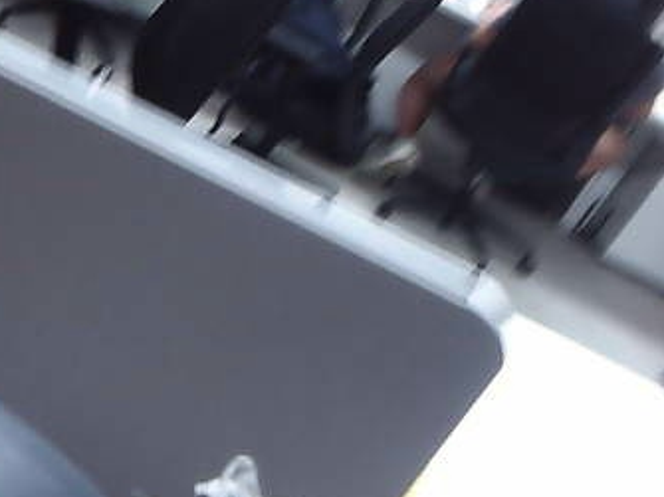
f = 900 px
Question: For the log: distance between the surface at 567,119 and the surface at 433,357 (m)?
Answer: 2.710

Question: Of the surface at 397,70 and the surface at 567,119, which one is farther from the camera?
Answer: surface at 397,70

Question: What depth does the camera see the surface at 433,357 at (m)?
Answer: 0.470

Question: Looking at this photo, what's the depth of the surface at 609,133 (m)?
Answer: 3.466

Question: How far apart are the surface at 276,492 and the surface at 28,282 in real space, point to point (m)?
Answer: 0.182

Question: From where this photo was taken, how far away is the surface at 276,492 (m)?
Answer: 0.524

Question: Checking: how far is the surface at 28,282 from my camera right now (m)?
Answer: 0.472

Question: does the surface at 189,329 sit further than 0.6 meters away from the lens
True or false?
Answer: false

